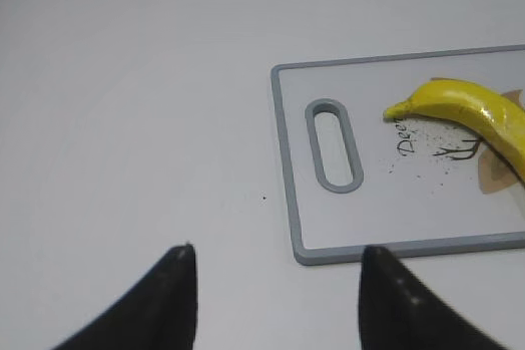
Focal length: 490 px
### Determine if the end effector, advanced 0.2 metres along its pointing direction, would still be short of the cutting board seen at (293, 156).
yes

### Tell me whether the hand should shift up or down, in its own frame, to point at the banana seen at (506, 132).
down

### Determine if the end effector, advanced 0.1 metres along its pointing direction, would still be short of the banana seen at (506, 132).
yes

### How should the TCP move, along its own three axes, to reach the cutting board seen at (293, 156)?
right 0.017 metres, then down 0.085 metres, then forward 0.308 metres

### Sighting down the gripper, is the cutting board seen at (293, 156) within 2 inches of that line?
no

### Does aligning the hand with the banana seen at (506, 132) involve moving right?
yes

